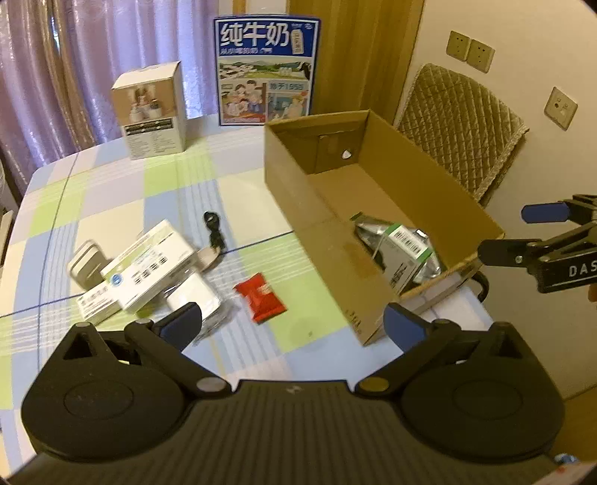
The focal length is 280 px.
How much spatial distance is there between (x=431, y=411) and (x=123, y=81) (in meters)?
0.642

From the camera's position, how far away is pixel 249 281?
369 mm

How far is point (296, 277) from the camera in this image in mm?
391

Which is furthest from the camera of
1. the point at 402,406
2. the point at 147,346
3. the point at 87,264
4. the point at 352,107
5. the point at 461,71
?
the point at 352,107

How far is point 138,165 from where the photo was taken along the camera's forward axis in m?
0.521

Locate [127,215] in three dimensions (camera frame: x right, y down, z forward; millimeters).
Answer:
(-305, -43, 434)

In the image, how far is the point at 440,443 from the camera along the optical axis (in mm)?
39

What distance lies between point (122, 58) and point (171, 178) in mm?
1057

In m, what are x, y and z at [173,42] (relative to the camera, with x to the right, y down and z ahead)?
(-0.603, -0.961, 1.011)

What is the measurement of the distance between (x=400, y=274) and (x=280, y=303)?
0.155 metres

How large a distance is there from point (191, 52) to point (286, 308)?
136.4 cm

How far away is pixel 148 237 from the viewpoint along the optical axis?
0.367 metres

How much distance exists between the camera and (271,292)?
0.361 meters

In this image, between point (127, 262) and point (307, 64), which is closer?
point (127, 262)

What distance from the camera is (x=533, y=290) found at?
63.6cm

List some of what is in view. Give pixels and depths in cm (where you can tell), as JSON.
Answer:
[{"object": "coiled black cable", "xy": [214, 227]}, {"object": "clear plastic-wrapped pack", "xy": [196, 298]}, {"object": "white carton", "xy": [152, 112], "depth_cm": 46.5}, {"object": "red sachet", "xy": [261, 296], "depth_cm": 35.5}, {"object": "small white case", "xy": [88, 263], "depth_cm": 31.5}, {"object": "blue milk carton", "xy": [266, 70], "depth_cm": 53.7}]

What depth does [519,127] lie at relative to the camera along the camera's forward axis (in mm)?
523

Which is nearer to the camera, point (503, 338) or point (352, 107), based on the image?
point (503, 338)
